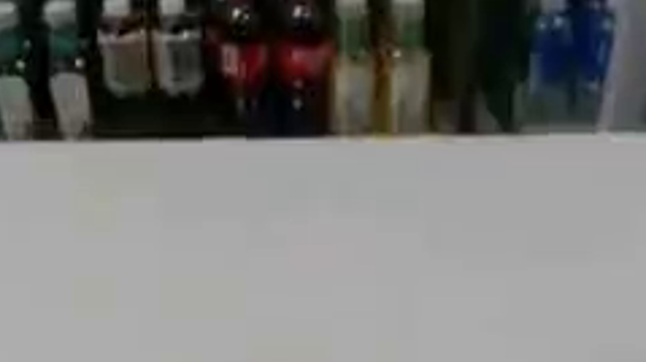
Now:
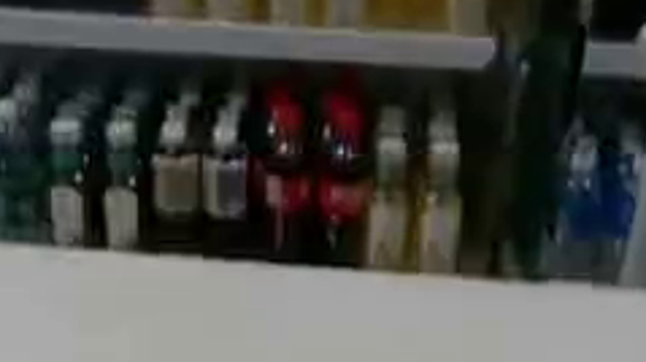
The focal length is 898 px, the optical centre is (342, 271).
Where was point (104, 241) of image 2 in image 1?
[56, 131]
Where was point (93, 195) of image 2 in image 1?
[38, 82]
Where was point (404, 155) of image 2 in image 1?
[364, 9]
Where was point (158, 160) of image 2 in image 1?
[103, 38]
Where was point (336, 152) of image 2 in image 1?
[293, 13]
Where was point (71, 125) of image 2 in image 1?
[6, 8]
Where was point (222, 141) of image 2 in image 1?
[171, 12]
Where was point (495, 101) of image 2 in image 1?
out of view
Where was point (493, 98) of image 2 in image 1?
out of view
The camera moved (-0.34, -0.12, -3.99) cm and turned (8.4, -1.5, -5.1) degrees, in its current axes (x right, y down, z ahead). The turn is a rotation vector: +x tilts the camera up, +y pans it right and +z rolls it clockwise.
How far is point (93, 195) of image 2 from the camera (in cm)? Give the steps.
In image 1: (38, 82)
Lens distortion: small
Without the rotation = (38, 82) rotated by (-8.4, 1.5, 5.1) degrees = (82, 193)
Shift in x = 82 - 93 = -11 px
Pixels from centre = 82 - 342 = -260 px
Depth = (focal length * move right - pixels from centre * move ahead) / shift = (898 * (-0.34) - (-260) * (-3.99)) / (-11) = (-305.32 - 1037.4) / (-11) = -1342.72 / (-11) = 122.1 cm
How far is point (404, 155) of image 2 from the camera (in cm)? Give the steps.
In image 1: (364, 9)
Lens distortion: small
Without the rotation = (364, 9) rotated by (-8.4, 1.5, 5.1) degrees = (403, 150)
Shift in y = 150 - 155 = -5 px, too small to triangulate
Depth ~ 116.8 cm
